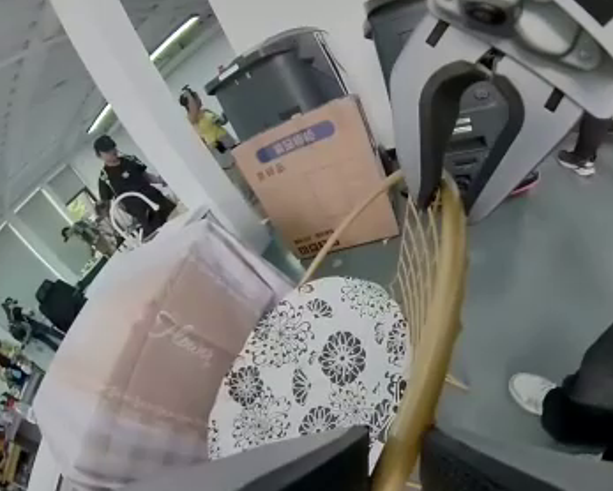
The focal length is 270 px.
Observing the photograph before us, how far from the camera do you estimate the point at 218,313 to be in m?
0.647

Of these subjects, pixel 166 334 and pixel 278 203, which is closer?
pixel 166 334

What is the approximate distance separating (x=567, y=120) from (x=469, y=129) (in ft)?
3.858

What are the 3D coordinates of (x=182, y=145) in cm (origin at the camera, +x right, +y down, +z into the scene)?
(-69.4, -55.3, 151.3)

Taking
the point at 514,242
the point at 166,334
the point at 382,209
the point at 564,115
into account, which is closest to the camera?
the point at 564,115

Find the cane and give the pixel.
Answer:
[442,292]

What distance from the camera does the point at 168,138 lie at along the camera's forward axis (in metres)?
1.445

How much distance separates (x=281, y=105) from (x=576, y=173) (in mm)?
1585

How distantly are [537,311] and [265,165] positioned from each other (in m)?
1.287

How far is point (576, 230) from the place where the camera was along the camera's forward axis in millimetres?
755

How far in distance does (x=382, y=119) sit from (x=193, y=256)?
1.574 metres

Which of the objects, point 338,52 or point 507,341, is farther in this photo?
point 338,52

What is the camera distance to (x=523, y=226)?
909 millimetres

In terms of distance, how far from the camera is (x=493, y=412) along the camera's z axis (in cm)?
50.7

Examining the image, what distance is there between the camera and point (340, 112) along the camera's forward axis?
1.071 meters

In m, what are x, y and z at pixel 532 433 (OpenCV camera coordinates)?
(0.560, 0.485, 0.409)

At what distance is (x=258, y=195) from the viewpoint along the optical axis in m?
1.411

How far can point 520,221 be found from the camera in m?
0.938
